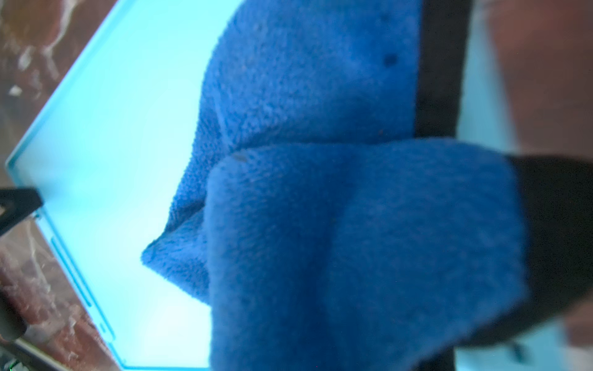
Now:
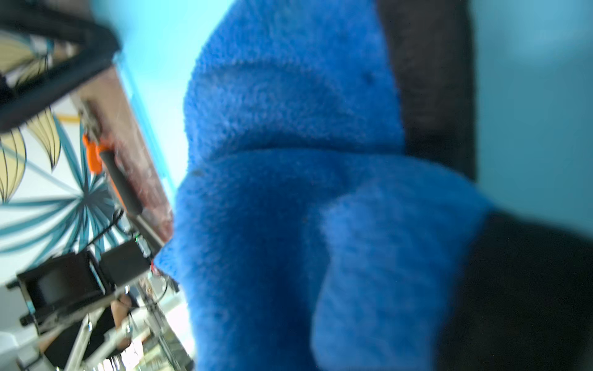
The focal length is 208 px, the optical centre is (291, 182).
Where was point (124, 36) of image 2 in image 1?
[40, 190]
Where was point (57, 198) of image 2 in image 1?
out of view
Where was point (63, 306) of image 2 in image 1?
out of view
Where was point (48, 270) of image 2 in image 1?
out of view
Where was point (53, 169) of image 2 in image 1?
out of view
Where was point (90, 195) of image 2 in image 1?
out of view
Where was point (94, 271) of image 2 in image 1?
out of view
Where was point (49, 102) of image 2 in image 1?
out of view
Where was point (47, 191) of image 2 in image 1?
out of view
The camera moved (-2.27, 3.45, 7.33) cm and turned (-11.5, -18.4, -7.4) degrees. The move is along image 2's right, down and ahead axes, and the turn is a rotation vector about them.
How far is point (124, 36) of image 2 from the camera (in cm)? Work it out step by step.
Match in image 1: (40, 190)
Lens distortion: small, but non-square pixels can throw off triangulation
Depth by eye ≈ 13.2 cm
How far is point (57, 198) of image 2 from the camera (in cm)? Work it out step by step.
Match in image 1: out of view, so can't triangulate
Depth by eye ≈ 50.0 cm
